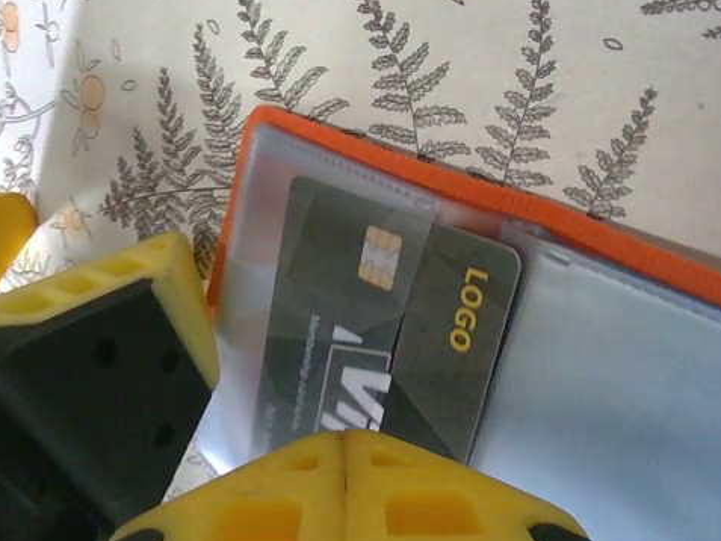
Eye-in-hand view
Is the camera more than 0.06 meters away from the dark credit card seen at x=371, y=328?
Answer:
Yes
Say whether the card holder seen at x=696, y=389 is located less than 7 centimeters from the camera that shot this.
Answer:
No
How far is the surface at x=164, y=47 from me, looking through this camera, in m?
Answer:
0.159 meters
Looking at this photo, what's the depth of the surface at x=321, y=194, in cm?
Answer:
13.3 centimeters
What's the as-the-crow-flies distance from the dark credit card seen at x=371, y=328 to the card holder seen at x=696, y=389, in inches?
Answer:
2.4 inches
